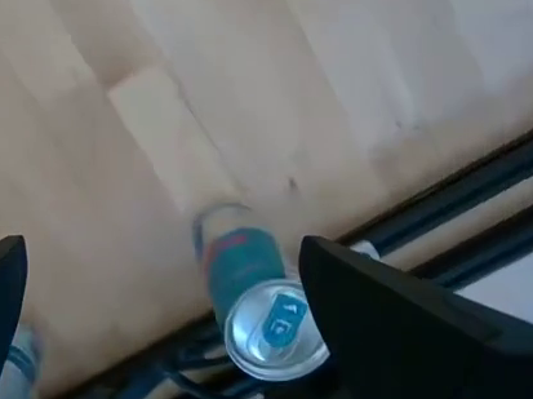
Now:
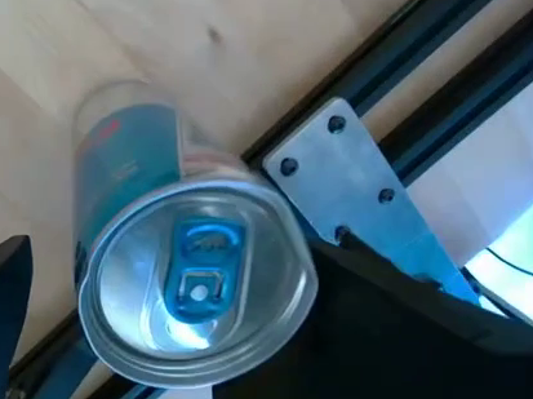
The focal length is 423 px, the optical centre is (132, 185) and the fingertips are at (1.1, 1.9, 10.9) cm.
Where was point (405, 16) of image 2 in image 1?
[424, 198]
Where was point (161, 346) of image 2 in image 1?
[261, 357]
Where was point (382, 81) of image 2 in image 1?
[403, 236]
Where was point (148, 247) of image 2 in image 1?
[257, 307]
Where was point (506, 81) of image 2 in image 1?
[498, 255]
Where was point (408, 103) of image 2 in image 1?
[422, 255]
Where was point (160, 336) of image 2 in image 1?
[261, 352]
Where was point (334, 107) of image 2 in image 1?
[364, 247]
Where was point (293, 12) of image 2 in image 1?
[346, 179]
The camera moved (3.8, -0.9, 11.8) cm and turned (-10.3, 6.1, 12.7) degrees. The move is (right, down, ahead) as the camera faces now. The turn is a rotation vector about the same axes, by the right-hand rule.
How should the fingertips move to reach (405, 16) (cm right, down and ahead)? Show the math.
Match in image 1: (424, 198)
Lens distortion: small
Corrected for the turn = (424, 198) rotated by (10.3, -6.1, -12.7) degrees = (356, 66)
Disparity in y = 66 - 16 = 50 px
Pixels from centre = 66 - 185 = -119 px
Depth = (focal length * move down - pixels from centre * move ahead) / disparity = (423 * (-0.9) - (-119) * 11.8) / 50 = (-380.7 - (-1404.2)) / 50 = 1023.5 / 50 = 20.5 cm
Right of the camera ~ 13.5 cm
Down from the camera ~ -8.3 cm
Offset = (right, down, depth) - fingertips = (13.5, -8.3, 20.5) - (1.1, 1.9, 10.9) = (12.4, -10.2, 9.6) cm
Between the fingers? no
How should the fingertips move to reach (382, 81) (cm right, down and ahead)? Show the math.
Match in image 1: (403, 236)
Lens distortion: small
Corrected for the turn = (403, 236) rotated by (10.3, -6.1, -12.7) degrees = (341, 107)
Disparity in x = 341 - 382 = -41 px
Pixels from centre = 341 - 132 = 209 px
Depth = (focal length * move right - pixels from centre * move ahead) / disparity = (423 * 3.8 - 209 * 11.8) / (-41) = (1607.4 - 2466.2) / (-41) = -858.8 / (-41) = 20.9 cm
Right of the camera ~ 12.5 cm
Down from the camera ~ -5.2 cm
Offset = (right, down, depth) - fingertips = (12.5, -5.2, 20.9) - (1.1, 1.9, 10.9) = (11.4, -7.1, 10.0) cm
Between the fingers? no
